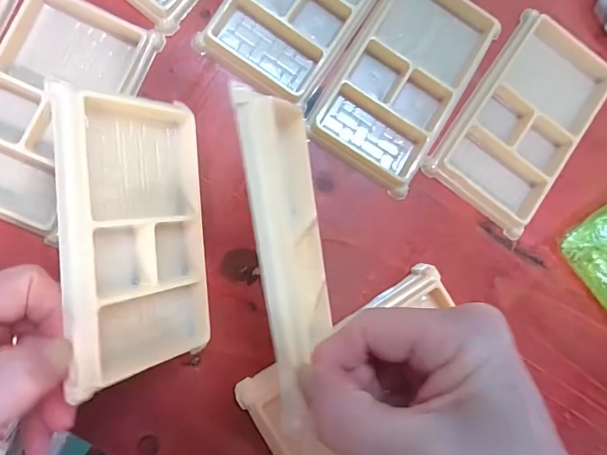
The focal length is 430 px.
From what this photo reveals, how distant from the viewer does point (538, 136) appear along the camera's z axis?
303 mm

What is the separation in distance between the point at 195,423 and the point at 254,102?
19.3cm

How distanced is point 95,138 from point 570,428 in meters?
0.341

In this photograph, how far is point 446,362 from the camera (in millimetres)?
146

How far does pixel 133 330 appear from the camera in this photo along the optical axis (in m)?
0.206

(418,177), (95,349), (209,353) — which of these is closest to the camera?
(95,349)

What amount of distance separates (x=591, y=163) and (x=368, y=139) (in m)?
0.155

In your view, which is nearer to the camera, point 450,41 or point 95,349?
point 95,349

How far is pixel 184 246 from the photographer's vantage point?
233mm

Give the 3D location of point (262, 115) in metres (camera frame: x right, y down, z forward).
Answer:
(-0.015, -0.041, 0.154)

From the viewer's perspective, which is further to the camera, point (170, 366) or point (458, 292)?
point (458, 292)

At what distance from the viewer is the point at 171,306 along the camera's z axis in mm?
222

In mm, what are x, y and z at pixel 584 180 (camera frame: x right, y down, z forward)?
(189, -32, 299)

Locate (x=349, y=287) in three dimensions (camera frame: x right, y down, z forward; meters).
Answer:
(0.028, 0.037, 0.270)

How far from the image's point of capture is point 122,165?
202mm

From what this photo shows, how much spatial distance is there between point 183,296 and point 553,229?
0.244 metres

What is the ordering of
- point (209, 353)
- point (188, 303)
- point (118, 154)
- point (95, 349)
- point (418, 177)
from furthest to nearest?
1. point (418, 177)
2. point (209, 353)
3. point (188, 303)
4. point (118, 154)
5. point (95, 349)

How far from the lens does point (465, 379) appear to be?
14.2 cm

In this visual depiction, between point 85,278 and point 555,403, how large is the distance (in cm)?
30.3

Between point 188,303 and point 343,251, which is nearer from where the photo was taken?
point 188,303

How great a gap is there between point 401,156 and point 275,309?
15.4cm

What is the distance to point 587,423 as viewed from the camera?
302 mm

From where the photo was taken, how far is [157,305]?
0.710 feet
